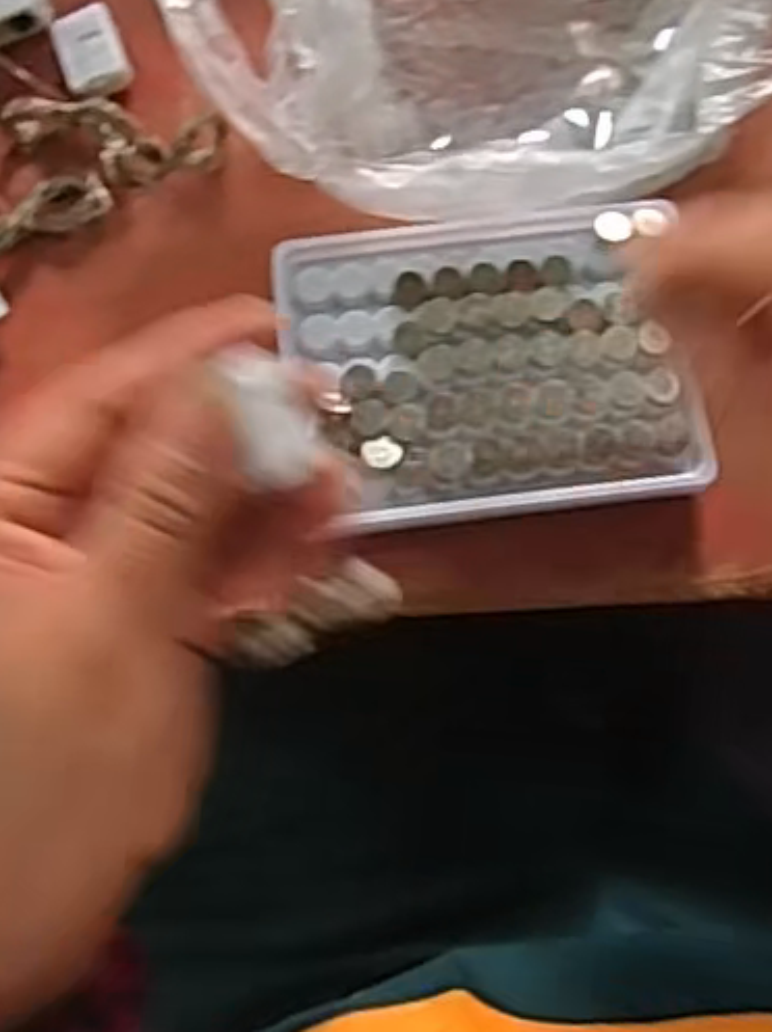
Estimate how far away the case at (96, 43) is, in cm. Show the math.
Edges: (75, 10), (106, 95)
Real size ≈ 3.1 cm
Size in pixels = √((106 - 75)² + (95 - 10)²) = 90 px
Focal length ≈ 1250 px
Distance = focal length × real size / size in pixels = 1250 × 3.1 / 90 = 43.1 cm
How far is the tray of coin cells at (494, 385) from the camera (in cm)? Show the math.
Edges: (272, 265), (666, 217)
Real size ≈ 12.6 cm
Size in pixels = √((666 - 272)² + (265 - 217)²) = 397 px
Distance = focal length × real size / size in pixels = 1250 × 12.6 / 397 = 39.7 cm
